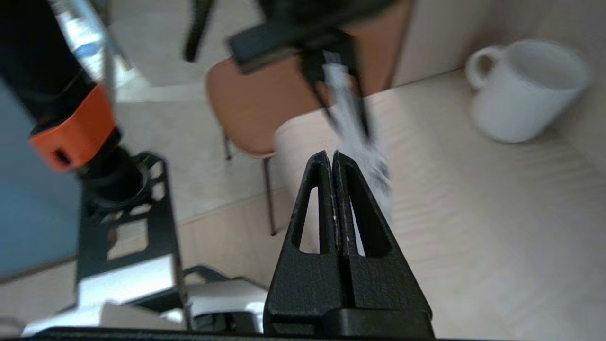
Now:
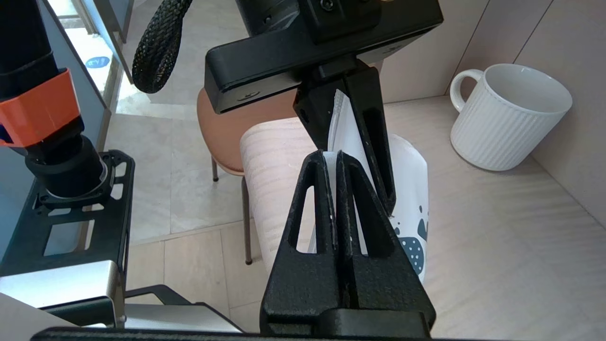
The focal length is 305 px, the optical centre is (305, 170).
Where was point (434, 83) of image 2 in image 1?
[449, 58]
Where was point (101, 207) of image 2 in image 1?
[148, 207]
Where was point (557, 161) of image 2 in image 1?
[572, 127]
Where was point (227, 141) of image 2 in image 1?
[243, 125]
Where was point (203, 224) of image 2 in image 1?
[224, 203]
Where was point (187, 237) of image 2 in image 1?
[212, 216]
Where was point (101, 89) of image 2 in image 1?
[97, 78]
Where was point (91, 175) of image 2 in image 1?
[133, 181]
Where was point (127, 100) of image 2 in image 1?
[126, 87]
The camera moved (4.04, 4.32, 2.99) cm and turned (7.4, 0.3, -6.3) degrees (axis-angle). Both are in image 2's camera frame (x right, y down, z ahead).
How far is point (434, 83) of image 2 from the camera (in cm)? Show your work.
Match in image 1: (449, 58)
Lens distortion: small
Without the rotation = (449, 58) rotated by (-7.4, -0.3, 6.3) degrees = (451, 117)
Parallax in y = 117 - 83 = 34 px
Pixels from centre = 117 - 170 = -53 px
Depth = (focal length * move down - pixels from centre * move ahead) / parallax = (305 * 4.32 - (-53) * 2.99) / 34 = (1317.6 - (-158.47)) / 34 = 1476.07 / 34 = 43.4 cm
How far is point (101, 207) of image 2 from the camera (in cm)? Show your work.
Match in image 1: (148, 207)
Lens distortion: small
Without the rotation = (148, 207) rotated by (-7.4, -0.3, 6.3) degrees = (137, 230)
Parallax in x = 137 - 101 = 36 px
Pixels from centre = 137 - 305 = -168 px
Depth = (focal length * move right - pixels from centre * move ahead) / parallax = (305 * 4.04 - (-168) * 2.99) / 36 = (1232.2 - (-502.32)) / 36 = 1734.52 / 36 = 48.2 cm
